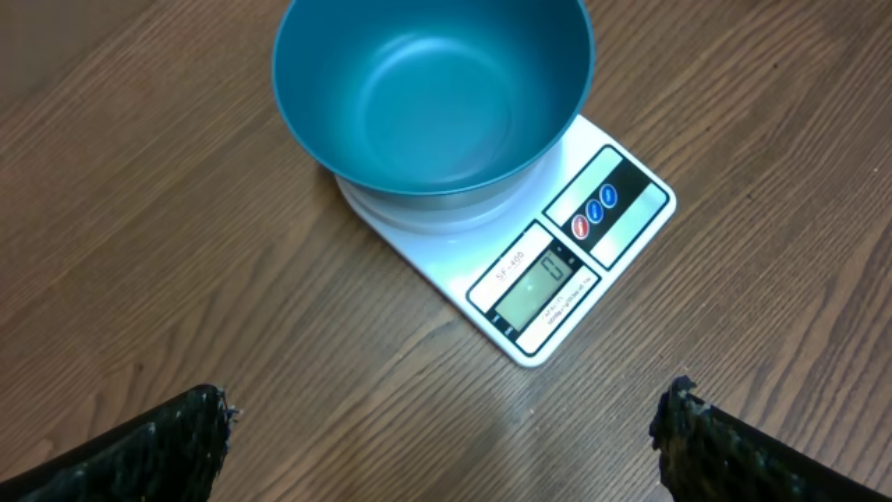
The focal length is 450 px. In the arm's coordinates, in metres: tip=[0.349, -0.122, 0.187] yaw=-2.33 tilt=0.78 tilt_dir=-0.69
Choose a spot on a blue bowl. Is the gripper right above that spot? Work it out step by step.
Blue bowl: pixel (434, 96)
Where the gripper would land: (468, 405)
Offset right in the image ≈ -0.020 m
Offset up in the image ≈ 0.192 m
Image right, in the arm's axes = (cos(yaw), sin(yaw)) = (cos(-2.33), sin(-2.33)) = (-0.688, -0.725)
Image up, in the arm's axes = (-sin(yaw), cos(yaw)) = (0.725, -0.688)
Move = offset right * image right + offset up * image up = -0.020 * (-0.688, -0.725) + 0.192 * (0.725, -0.688) = (0.153, -0.118) m
New position = tip + move = (0.349, -0.122) + (0.153, -0.118) = (0.502, -0.240) m
Length of the move = sqrt(0.153^2 + (-0.118)^2) = 0.193 m
Lined up (within 0.02 m)? 0.193 >= 0.02, so no
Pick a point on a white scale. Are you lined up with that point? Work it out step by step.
White scale: pixel (559, 279)
Where the gripper would land: (468, 405)
Offset right in the image ≈ 0.056 m
Offset up in the image ≈ 0.074 m
Image right, in the arm's axes = (cos(yaw), sin(yaw)) = (cos(-2.33), sin(-2.33)) = (-0.688, -0.725)
Image up, in the arm's axes = (-sin(yaw), cos(yaw)) = (0.725, -0.688)
Move = offset right * image right + offset up * image up = 0.056 * (-0.688, -0.725) + 0.074 * (0.725, -0.688) = (0.015, -0.092) m
New position = tip + move = (0.349, -0.122) + (0.015, -0.092) = (0.364, -0.214) m
Length of the move = sqrt(0.015^2 + (-0.092)^2) = 0.093 m
Lined up (within 0.02 m)? 0.093 >= 0.02, so no
